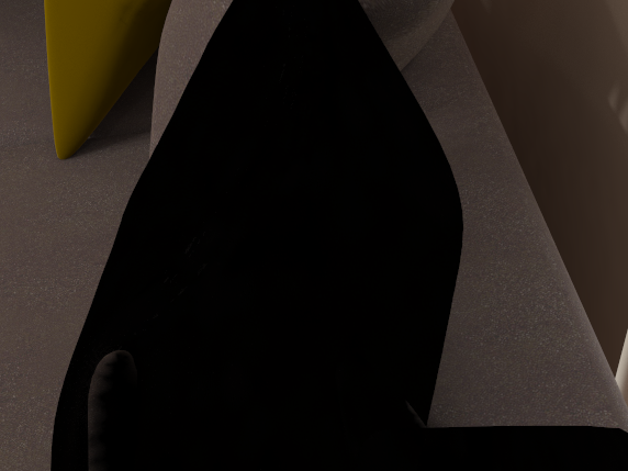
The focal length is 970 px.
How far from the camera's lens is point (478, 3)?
202 cm

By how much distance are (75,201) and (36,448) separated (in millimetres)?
424

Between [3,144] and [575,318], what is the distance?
985 millimetres

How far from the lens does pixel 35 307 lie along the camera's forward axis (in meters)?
1.26

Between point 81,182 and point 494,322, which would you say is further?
point 81,182

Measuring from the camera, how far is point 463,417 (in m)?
0.86

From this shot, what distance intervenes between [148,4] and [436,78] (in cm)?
42

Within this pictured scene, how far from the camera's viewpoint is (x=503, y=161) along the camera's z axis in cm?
111

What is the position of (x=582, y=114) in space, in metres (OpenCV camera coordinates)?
(0.41, -0.19, 1.48)

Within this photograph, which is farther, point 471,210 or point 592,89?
point 592,89

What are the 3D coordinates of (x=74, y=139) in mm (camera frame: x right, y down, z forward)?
(-349, -138, 1467)

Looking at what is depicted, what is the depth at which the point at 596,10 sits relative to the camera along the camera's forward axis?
53.8 inches

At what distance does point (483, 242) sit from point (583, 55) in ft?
1.82

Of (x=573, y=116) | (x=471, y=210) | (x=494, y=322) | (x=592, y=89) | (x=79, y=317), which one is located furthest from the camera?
(x=573, y=116)

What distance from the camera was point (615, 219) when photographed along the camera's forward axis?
55.1 inches

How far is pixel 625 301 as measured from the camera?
1403 mm

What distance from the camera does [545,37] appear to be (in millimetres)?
1612

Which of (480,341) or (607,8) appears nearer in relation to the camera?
(480,341)

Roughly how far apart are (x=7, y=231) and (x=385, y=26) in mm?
676

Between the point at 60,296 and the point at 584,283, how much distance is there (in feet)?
2.71

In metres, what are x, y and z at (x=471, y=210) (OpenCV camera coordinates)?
(0.17, -0.03, 1.05)

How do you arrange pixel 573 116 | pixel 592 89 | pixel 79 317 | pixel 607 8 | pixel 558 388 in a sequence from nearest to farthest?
pixel 558 388 < pixel 79 317 < pixel 607 8 < pixel 592 89 < pixel 573 116

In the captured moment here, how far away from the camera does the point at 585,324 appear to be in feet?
3.07
